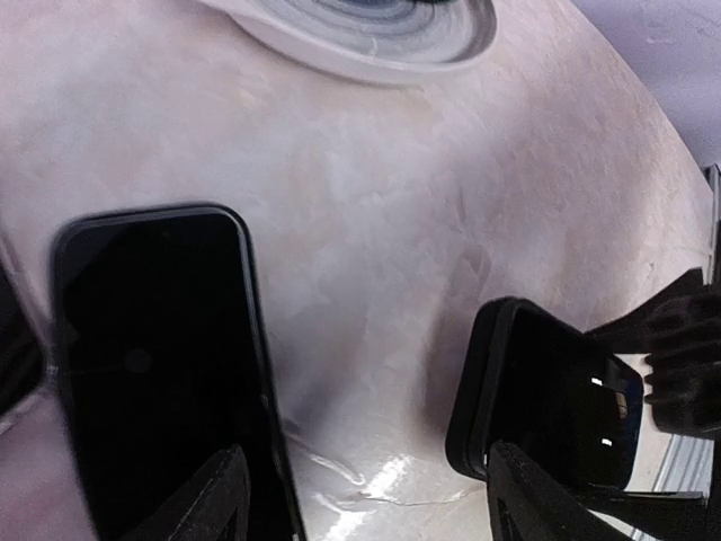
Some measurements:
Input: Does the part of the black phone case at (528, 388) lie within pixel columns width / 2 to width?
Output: yes
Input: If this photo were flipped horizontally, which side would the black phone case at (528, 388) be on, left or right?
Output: left
